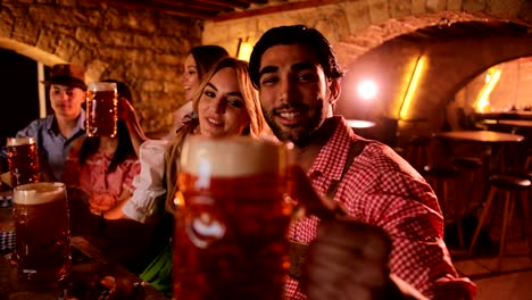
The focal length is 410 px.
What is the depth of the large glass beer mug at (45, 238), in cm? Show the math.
Endpoints: (39, 182), (44, 282)
Physical size: about 30.7 cm
Apparent size = sqrt((44 - 39)^2 + (282 - 182)^2) = 100 px
Distance = focal length * physical size / apparent size = 410 * 30.7 / 100 = 125.9 cm
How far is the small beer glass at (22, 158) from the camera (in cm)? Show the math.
Endpoints: (20, 137), (26, 183)
Physical size: about 24.3 cm
Apparent size = sqrt((26 - 20)^2 + (183 - 137)^2) = 46 px
Distance = focal length * physical size / apparent size = 410 * 24.3 / 46 = 216.6 cm
